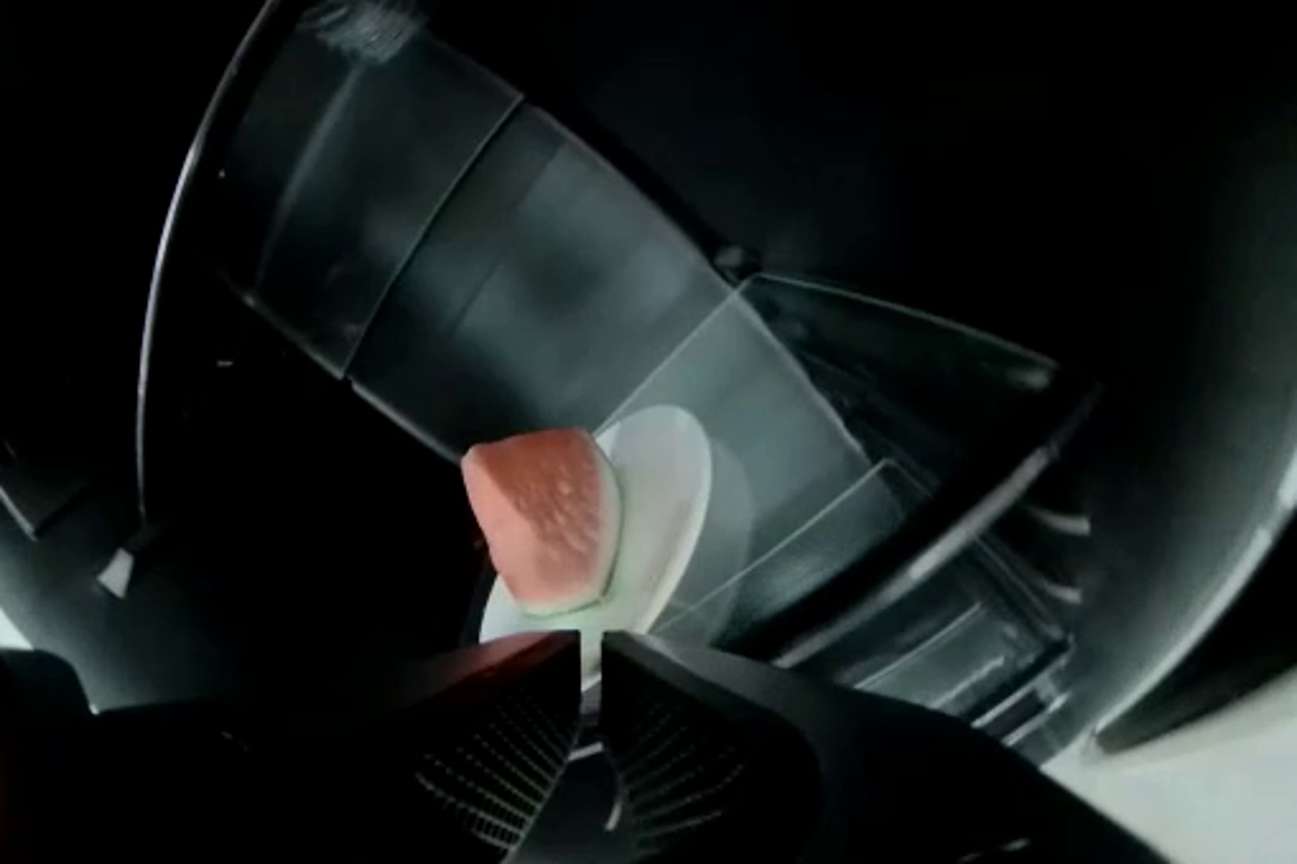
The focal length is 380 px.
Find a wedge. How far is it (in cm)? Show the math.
Location: (541, 511)
Edge pixels: (527, 434), (573, 607)
Apparent size = √((573 − 527)² + (607 − 434)²) = 179 px
Real size ≈ 7.2 cm
Depth = focal length × real size / apparent size = 380 × 7.2 / 179 = 15.3 cm
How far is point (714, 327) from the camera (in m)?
0.27
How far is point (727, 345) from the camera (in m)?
0.28
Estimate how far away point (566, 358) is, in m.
0.30
